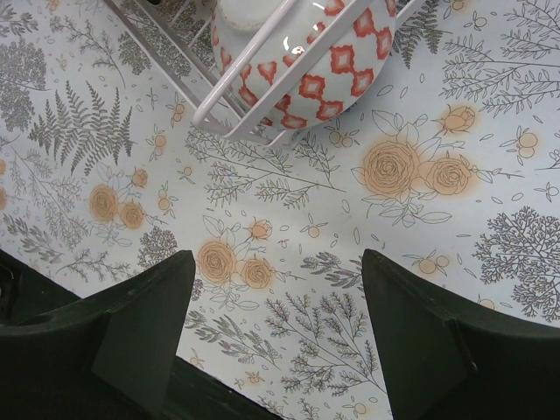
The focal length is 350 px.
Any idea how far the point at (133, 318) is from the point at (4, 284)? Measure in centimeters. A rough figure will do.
46 cm
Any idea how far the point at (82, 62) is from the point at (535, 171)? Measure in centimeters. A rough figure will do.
42 cm
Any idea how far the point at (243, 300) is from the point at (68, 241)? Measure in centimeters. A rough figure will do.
22 cm
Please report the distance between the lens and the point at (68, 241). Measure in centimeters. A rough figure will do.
38 cm
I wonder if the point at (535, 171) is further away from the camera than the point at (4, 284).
no
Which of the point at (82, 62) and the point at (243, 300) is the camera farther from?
the point at (82, 62)
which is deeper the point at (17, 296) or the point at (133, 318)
the point at (17, 296)
